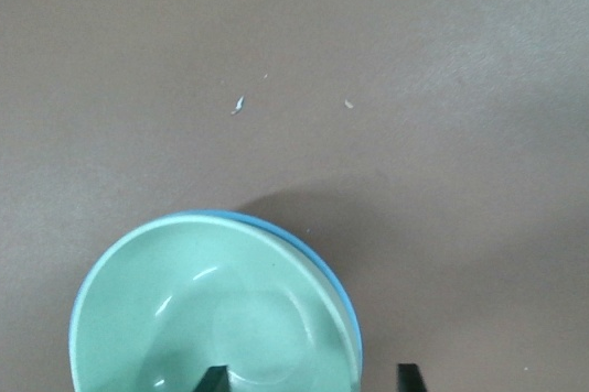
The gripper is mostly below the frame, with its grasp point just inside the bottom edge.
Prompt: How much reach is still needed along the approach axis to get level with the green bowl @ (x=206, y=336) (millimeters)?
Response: Counting only the direction the gripper points, the green bowl @ (x=206, y=336) is ahead of the jaw tips by 66mm.

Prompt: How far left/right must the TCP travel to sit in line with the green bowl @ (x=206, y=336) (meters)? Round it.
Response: To line the gripper up with the green bowl @ (x=206, y=336), it needs to move 0.06m to the left.

